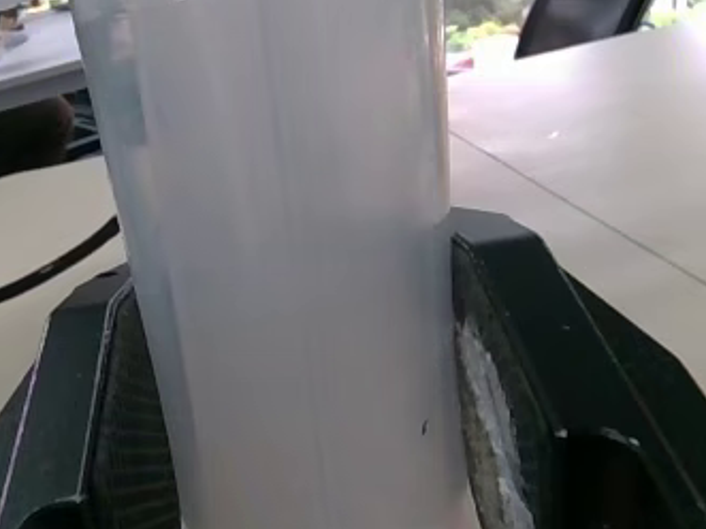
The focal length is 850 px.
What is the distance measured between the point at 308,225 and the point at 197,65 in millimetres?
17

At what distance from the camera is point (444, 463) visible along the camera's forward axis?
89mm

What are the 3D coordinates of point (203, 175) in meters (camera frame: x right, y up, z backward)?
(-0.013, 0.008, -0.073)

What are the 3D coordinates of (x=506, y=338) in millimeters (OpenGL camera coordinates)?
(12, -6, -71)

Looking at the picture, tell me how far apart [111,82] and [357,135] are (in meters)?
0.023

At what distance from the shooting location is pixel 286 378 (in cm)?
7.9

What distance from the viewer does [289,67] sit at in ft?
0.234

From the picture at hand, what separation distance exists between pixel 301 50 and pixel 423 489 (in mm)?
46

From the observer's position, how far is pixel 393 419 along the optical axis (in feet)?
0.276

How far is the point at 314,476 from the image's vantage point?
0.273ft

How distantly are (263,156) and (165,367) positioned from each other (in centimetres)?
2.3

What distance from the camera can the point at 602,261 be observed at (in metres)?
0.428

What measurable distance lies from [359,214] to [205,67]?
0.019 m

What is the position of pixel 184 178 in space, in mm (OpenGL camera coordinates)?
(-15, 8, -74)

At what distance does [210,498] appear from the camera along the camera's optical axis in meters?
0.084

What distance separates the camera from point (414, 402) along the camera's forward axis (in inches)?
3.34

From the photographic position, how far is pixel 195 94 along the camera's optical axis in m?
0.072
